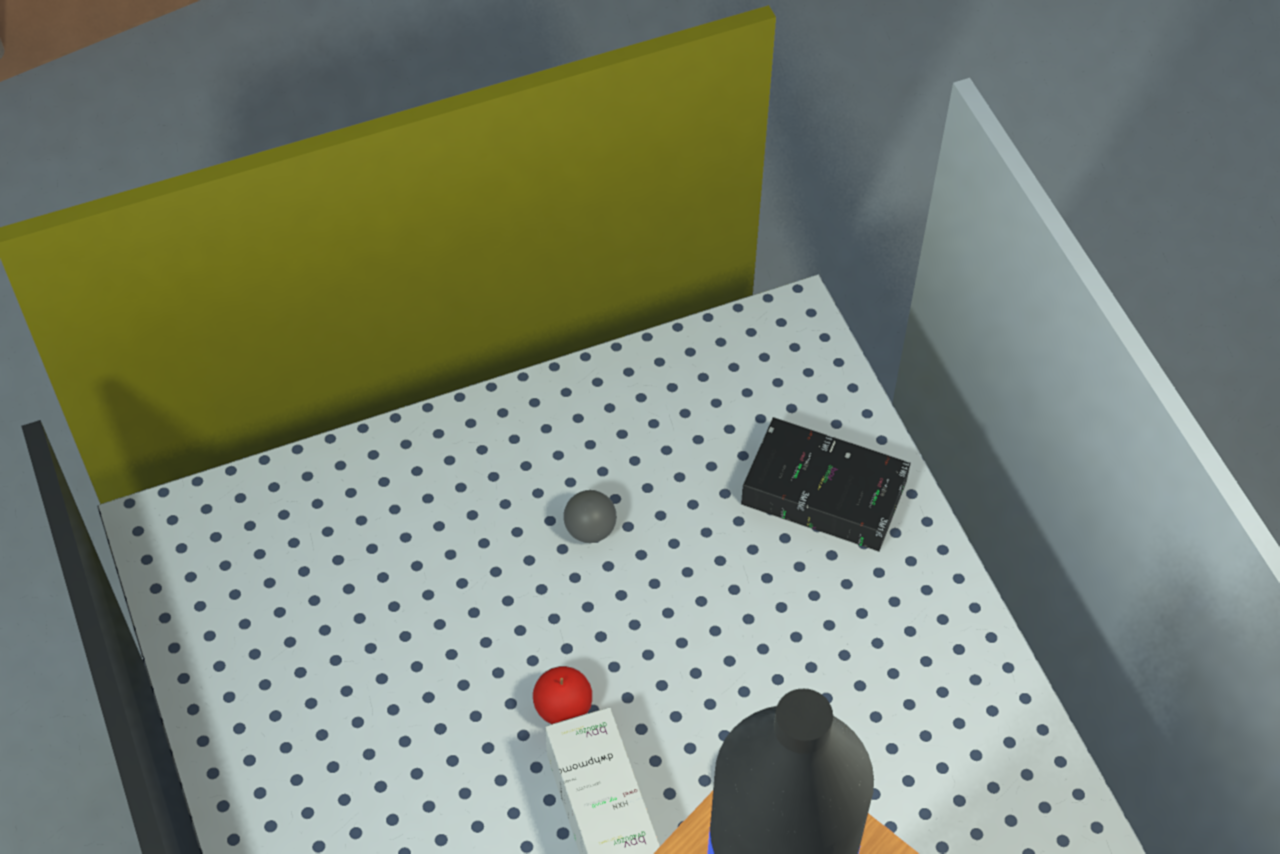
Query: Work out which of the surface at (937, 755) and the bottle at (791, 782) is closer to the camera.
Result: the bottle at (791, 782)
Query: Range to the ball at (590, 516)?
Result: 2.16 metres
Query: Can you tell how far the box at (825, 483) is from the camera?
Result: 2.20 metres
